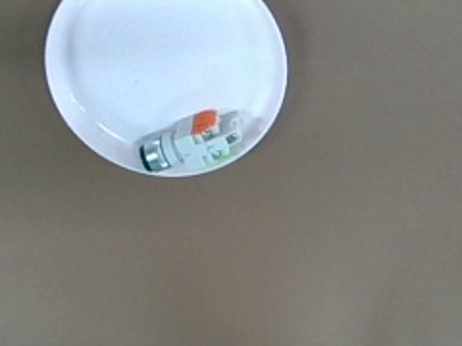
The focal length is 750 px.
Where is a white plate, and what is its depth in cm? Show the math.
Position in the image: (162, 37)
Edges: (46, 76), (282, 42)
Span in the image = sqrt((282 - 46)^2 + (76 - 42)^2) = 238 px
Physical span: about 18.3 cm
Depth = focal length * physical span / span in the image = 750 * 18.3 / 238 = 57.7 cm
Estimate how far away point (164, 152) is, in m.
0.587
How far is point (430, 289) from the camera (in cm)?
67.7
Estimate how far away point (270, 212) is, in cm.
64.2
